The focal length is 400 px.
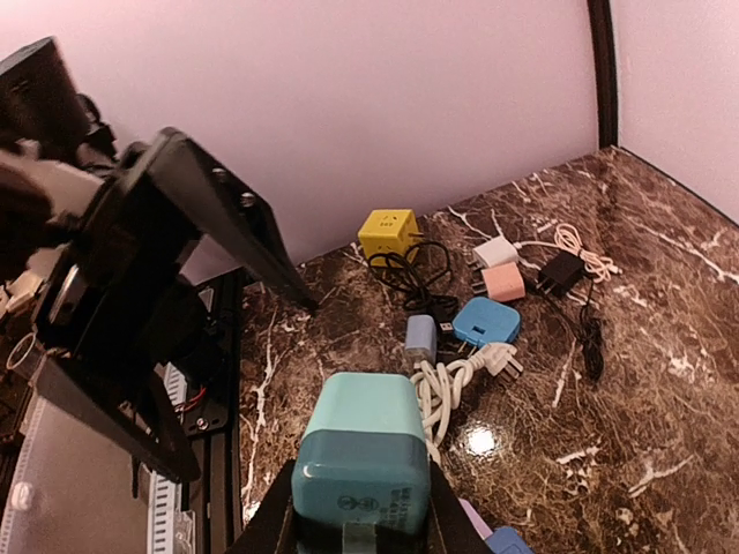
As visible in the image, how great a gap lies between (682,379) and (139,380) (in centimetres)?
43.3

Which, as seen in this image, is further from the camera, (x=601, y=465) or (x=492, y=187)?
(x=492, y=187)

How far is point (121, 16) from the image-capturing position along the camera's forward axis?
0.380m

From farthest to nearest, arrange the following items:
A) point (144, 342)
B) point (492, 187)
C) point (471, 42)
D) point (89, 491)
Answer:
point (492, 187) > point (471, 42) > point (89, 491) > point (144, 342)

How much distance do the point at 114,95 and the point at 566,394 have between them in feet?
2.152

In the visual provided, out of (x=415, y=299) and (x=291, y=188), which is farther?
(x=291, y=188)

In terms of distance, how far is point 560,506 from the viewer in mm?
256

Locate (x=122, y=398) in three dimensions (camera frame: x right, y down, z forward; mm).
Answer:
(-107, 55, 152)

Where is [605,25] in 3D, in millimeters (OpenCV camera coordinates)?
(413, -421, 478)

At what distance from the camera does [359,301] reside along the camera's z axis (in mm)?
514

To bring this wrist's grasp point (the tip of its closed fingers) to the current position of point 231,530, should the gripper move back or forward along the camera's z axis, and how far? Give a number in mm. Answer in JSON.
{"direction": "back", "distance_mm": 33}

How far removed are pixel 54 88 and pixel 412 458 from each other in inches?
8.44

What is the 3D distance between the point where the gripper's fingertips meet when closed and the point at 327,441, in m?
0.028

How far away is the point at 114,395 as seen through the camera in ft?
0.480

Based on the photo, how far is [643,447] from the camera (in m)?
0.259

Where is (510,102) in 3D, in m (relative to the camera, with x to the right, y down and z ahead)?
(0.248, -0.286, 0.568)

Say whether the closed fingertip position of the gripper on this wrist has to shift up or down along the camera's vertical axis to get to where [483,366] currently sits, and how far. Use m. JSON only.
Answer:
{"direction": "down", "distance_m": 0.030}

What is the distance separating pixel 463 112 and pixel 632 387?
45.6 cm

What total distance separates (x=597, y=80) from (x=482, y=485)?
26.66 inches

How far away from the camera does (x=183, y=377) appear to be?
0.506 m

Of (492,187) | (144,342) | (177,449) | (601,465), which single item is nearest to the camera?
(177,449)

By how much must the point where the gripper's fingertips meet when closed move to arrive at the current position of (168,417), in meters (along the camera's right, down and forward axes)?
(-0.083, 0.009, 0.058)

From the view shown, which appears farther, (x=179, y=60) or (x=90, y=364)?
(x=179, y=60)

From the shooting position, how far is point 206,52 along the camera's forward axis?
44.2cm

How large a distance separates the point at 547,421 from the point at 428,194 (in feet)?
1.388

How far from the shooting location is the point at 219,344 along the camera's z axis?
52.4 cm

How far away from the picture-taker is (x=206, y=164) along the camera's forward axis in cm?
13.4
